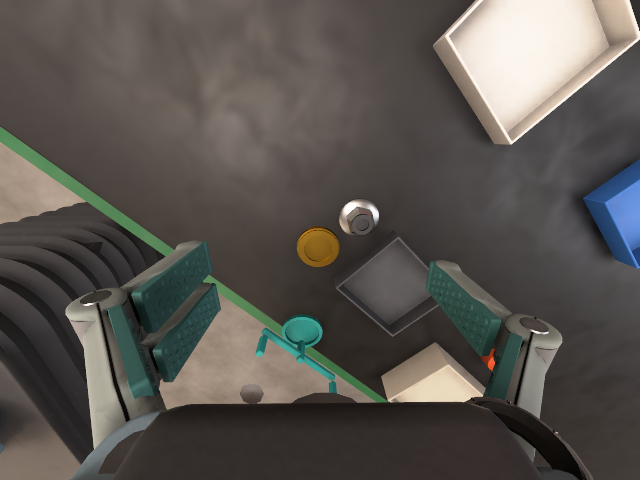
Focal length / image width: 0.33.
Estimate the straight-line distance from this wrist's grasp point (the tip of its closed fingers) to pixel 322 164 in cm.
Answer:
18.4

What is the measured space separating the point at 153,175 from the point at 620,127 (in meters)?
0.550

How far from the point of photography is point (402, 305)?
36.1 centimetres

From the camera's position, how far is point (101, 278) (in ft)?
1.359

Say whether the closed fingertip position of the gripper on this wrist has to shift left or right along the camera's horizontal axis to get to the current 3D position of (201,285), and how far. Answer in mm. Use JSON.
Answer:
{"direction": "left", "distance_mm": 66}

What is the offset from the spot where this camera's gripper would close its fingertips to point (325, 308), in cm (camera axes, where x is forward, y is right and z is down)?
(23.3, 0.8, 8.8)

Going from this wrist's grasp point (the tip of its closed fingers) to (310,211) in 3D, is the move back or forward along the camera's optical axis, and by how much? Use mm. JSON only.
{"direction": "forward", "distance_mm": 170}

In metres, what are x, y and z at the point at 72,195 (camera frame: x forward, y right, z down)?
(1.129, -1.207, -0.217)

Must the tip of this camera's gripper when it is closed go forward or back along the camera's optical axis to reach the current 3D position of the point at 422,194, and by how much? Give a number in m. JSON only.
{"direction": "forward", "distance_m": 0.163}

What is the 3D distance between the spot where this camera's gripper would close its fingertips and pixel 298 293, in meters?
0.232

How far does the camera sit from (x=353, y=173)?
28.3 cm

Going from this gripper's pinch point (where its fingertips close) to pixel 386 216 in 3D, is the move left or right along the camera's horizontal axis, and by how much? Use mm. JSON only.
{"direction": "right", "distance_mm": 87}

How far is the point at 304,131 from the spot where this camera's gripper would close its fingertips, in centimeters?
19.6

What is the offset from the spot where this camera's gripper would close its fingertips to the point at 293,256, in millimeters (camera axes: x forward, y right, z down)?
(195, -38, 3)

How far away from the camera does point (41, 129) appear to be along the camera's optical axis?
0.847 feet

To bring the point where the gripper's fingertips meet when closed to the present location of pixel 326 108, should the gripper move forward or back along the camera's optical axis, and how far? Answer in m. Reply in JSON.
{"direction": "forward", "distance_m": 0.123}

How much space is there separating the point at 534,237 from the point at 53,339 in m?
0.694

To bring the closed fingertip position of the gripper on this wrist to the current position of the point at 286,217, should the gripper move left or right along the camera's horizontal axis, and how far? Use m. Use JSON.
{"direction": "left", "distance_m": 0.045}

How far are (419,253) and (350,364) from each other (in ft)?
0.783

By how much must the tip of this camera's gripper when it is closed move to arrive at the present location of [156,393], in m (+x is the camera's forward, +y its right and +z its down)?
(-0.078, -0.038, 0.015)
